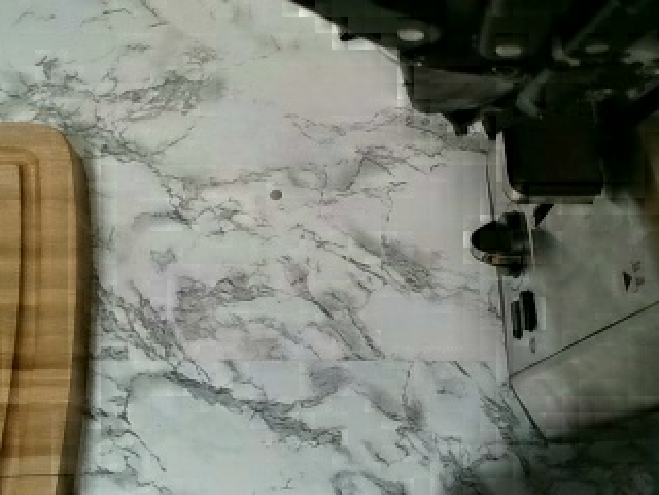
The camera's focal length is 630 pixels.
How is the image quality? The picture is blurry and blocky, with dark shadows towards the right side.
quick q: the point at (503, 244) under 6 inches from the cam? True or false? False
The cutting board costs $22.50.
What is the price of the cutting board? The cutting board costs $22.50.
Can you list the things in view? A wooden board, a marble-patterned surface, a small round dot on it, a silver object with black controls, and dark machinery at the top right.
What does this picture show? It shows a marble-patterned surface seen from above, with part of a wooden board on the left and a silver and black appliance-like object on the right.
